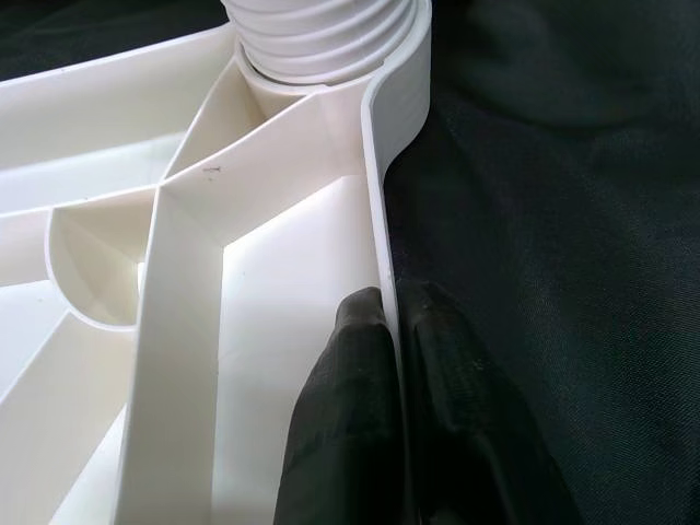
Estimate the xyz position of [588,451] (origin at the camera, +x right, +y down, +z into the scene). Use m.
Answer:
(0.049, 0.039, 0.092)

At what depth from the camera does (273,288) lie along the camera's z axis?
0.139m

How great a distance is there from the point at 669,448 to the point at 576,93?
9.2 cm

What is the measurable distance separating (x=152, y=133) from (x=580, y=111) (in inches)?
5.93

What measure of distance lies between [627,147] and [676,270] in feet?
0.115

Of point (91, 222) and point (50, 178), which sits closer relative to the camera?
point (91, 222)

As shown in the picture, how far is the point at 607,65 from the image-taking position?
125mm

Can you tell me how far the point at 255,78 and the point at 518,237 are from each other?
0.253 feet

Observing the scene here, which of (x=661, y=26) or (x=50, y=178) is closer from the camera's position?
(x=661, y=26)

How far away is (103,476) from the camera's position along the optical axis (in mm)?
130

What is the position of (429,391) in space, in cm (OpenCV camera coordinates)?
(1.0, 1.7, 6.1)

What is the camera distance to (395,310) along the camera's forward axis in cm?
7.8

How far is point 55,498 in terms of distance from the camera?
4.97 inches

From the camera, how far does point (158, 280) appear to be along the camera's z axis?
0.373 ft

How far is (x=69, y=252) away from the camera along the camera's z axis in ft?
0.409

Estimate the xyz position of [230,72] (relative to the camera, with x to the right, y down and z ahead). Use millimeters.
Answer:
(-32, -49, 116)

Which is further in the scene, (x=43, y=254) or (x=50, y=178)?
(x=50, y=178)

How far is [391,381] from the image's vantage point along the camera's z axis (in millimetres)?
62

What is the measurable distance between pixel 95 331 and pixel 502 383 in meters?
0.111

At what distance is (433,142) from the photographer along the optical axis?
129 millimetres

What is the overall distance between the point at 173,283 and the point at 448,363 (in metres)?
0.086
